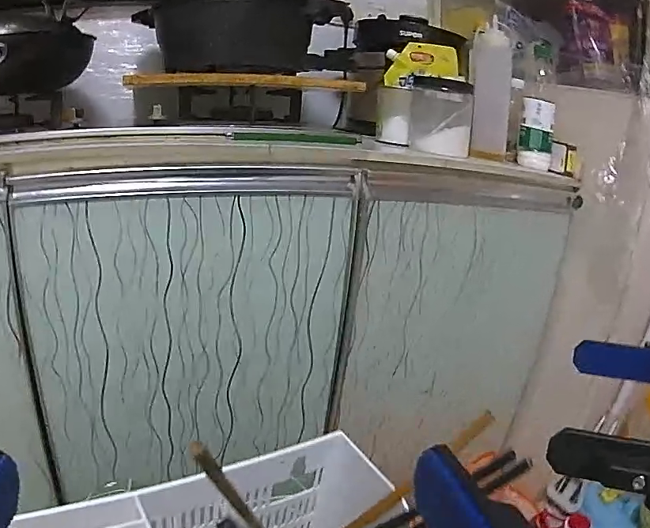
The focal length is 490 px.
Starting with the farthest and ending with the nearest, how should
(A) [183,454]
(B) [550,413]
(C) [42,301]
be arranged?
(B) [550,413] → (A) [183,454] → (C) [42,301]

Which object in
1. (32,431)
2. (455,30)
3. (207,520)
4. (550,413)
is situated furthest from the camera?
(455,30)

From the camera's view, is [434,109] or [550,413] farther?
[550,413]

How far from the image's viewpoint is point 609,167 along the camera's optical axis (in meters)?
0.703

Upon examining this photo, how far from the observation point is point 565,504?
761 millimetres

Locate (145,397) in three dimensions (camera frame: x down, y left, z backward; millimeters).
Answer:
(190, 254, -641)

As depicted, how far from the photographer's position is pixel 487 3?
102.0cm

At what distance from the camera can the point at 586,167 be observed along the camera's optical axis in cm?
76.3

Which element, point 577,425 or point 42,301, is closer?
point 42,301

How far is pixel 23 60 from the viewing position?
607mm

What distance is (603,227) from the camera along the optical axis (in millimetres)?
745

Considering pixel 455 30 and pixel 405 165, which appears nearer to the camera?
pixel 405 165

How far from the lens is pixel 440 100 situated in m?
0.720

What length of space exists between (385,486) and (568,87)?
2.684ft

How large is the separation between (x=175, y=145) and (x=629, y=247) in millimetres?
698

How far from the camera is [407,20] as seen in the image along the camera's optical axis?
924 millimetres

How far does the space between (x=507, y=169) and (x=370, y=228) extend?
264mm

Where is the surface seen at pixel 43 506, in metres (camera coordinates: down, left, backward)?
(0.404, 0.456, -0.638)

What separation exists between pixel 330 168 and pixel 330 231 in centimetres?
8.4

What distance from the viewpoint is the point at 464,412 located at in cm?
85.9

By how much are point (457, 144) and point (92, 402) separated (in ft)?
2.199

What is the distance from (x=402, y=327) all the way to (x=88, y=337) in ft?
1.497

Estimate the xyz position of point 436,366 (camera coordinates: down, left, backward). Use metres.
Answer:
(0.164, -0.191, -0.788)
